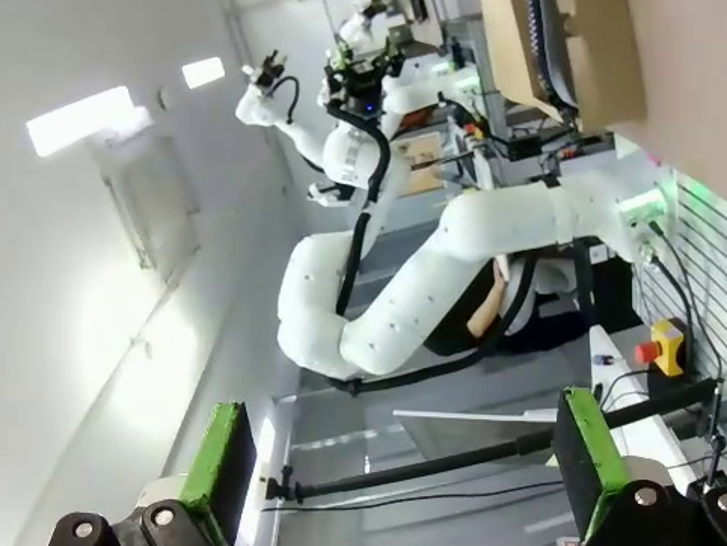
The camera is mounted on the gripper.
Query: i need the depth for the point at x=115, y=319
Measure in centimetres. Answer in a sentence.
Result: From where the picture was taken, the point at x=115, y=319 is about 240.4 centimetres away.
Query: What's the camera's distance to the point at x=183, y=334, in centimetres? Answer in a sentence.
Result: From the lens, the point at x=183, y=334 is about 301.5 centimetres away.
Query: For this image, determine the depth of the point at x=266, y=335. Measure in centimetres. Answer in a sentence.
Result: The point at x=266, y=335 is at a depth of 425.3 centimetres.
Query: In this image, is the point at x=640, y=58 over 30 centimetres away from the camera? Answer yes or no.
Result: Yes.
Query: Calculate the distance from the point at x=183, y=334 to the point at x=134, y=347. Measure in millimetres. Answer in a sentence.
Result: The point at x=183, y=334 and the point at x=134, y=347 are 519 millimetres apart.
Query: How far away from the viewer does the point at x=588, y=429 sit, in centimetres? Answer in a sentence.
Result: From the viewpoint of this photo, the point at x=588, y=429 is 12.6 centimetres away.
